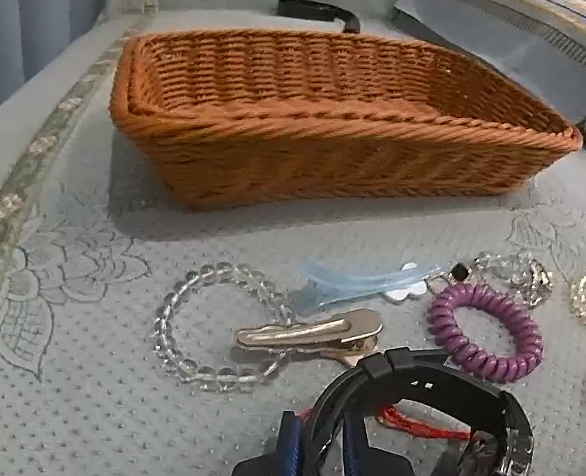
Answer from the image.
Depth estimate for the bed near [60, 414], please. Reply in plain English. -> The bed near [60, 414] has a depth from the camera of 13.1cm.
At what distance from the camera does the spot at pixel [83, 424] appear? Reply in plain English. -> In camera coordinates, the spot at pixel [83, 424] has a depth of 12.8cm.
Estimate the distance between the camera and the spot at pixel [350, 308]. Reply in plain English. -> The spot at pixel [350, 308] lies at roughly 18.3cm from the camera.
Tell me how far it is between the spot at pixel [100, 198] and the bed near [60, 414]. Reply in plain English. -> The estimated distance from the bed near [60, 414] to the spot at pixel [100, 198] is 13.7cm.
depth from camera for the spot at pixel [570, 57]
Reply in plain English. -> The spot at pixel [570, 57] lies at roughly 52.4cm from the camera.
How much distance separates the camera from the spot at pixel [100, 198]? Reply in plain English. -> From the viewpoint of this photo, the spot at pixel [100, 198] is 23.4cm away.
